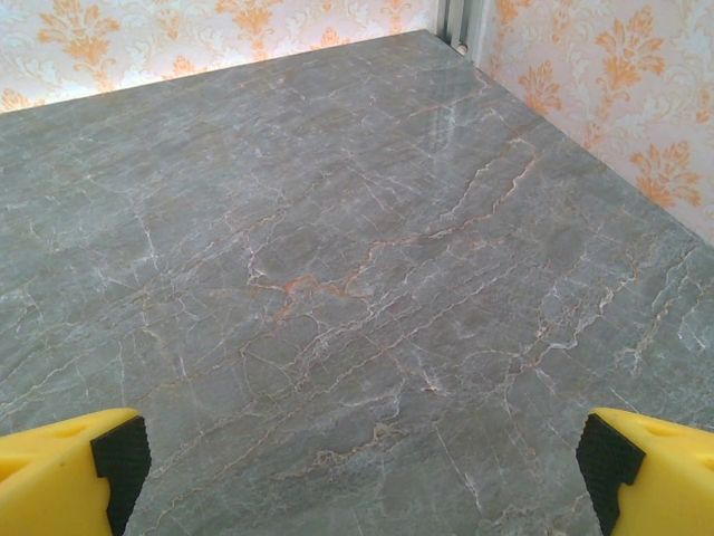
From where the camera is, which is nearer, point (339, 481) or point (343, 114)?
point (339, 481)

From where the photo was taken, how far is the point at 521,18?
0.385m

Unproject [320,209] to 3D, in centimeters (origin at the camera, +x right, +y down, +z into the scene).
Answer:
(-2.3, -3.1, 25.1)

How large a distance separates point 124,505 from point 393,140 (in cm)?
25.7

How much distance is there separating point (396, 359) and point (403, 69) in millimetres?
271

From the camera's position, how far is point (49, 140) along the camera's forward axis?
0.310 m

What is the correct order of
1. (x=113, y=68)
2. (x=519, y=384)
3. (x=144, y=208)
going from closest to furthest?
(x=519, y=384)
(x=144, y=208)
(x=113, y=68)

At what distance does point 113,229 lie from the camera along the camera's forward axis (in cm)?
24.5

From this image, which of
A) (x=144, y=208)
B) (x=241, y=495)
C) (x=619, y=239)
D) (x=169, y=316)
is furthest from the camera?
(x=144, y=208)

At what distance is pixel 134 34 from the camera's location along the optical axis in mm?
361

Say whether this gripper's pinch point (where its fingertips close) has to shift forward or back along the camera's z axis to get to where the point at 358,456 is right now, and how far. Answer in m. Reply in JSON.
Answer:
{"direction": "forward", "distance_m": 0.066}

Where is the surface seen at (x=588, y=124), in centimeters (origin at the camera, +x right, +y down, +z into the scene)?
(18.6, -11.5, 35.5)

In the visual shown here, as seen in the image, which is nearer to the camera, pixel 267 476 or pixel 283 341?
pixel 267 476

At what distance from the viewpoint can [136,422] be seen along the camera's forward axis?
0.293 feet

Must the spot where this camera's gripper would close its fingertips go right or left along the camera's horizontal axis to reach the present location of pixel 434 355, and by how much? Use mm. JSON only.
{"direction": "right", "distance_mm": 31}

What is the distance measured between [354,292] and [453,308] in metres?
0.047

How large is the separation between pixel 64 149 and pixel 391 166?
229 millimetres

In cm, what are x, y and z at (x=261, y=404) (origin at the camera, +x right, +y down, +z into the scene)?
(-4.0, 5.6, 17.4)

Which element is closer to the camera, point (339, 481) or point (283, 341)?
point (339, 481)

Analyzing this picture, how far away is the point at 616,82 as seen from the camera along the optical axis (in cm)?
31.8

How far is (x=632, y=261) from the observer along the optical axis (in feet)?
0.711

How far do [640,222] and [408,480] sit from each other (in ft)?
0.612

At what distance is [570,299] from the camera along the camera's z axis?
0.203 m

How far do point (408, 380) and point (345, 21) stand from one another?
37.1 centimetres

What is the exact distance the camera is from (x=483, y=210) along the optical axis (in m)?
0.245

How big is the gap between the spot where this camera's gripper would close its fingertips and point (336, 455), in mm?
76

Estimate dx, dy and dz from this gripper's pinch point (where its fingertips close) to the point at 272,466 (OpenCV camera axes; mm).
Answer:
(-33, 38, 65)
